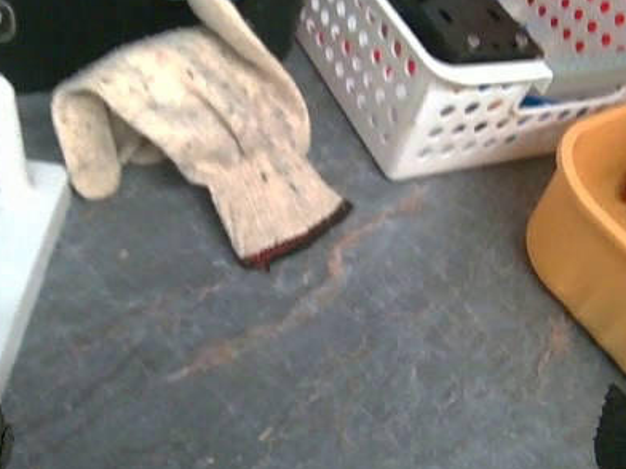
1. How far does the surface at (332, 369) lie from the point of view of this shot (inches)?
about 10.5 in
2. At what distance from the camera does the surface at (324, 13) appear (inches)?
about 14.5 in
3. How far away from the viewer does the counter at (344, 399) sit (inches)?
about 10.2 in
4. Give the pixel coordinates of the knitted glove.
(208, 120)
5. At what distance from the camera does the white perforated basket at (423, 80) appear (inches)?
about 11.5 in
